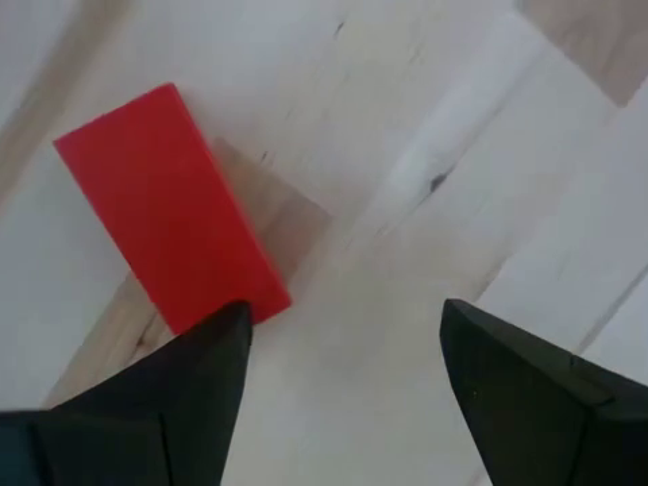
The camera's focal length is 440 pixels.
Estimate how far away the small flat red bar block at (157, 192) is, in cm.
9.1
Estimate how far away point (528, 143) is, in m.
0.111
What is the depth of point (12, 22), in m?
0.091
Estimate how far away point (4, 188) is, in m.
0.098
